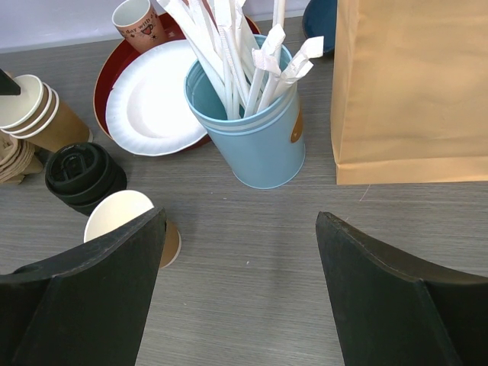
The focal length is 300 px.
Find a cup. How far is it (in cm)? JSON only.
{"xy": [136, 20], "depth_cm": 48.2}
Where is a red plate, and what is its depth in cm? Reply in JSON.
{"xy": [124, 53], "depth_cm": 55.3}
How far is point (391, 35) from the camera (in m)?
0.164
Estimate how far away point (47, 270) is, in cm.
7.2
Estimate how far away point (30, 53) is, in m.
0.653
